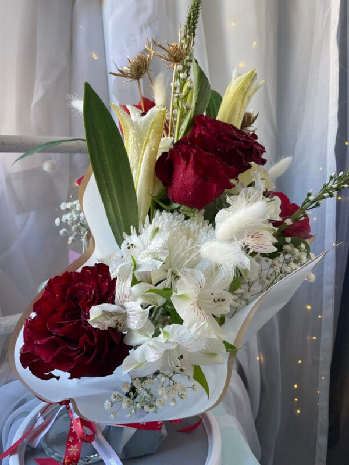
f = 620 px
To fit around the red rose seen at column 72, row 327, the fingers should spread four inches.
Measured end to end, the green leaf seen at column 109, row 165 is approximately six inches.
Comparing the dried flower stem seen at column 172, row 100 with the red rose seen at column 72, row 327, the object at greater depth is the dried flower stem.
